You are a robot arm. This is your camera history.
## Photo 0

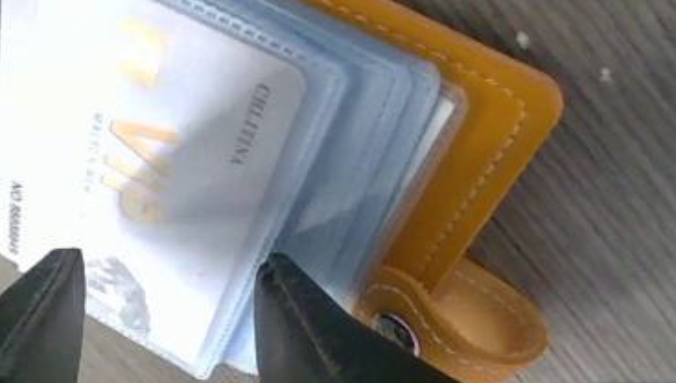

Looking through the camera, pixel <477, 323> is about 144mm away.
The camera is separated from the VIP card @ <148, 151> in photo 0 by 137mm.
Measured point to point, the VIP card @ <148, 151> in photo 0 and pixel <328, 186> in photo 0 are 33mm apart.
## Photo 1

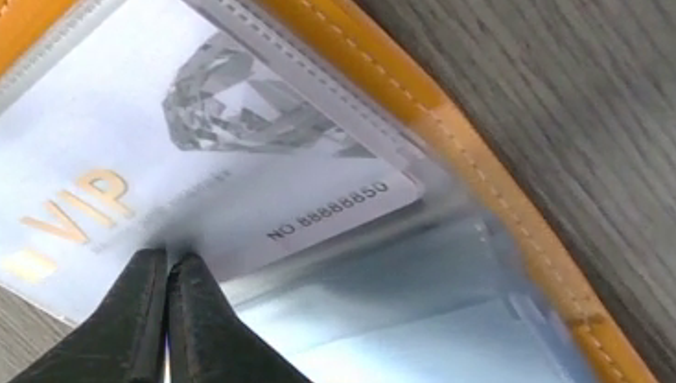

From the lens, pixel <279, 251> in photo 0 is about 141mm away.
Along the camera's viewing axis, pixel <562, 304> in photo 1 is 130mm out.
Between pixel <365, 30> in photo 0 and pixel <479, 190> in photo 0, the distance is 30mm.
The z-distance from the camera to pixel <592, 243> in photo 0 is 135mm.
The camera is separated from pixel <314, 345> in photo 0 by 97mm.
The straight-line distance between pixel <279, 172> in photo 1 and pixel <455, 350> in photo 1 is 42mm.
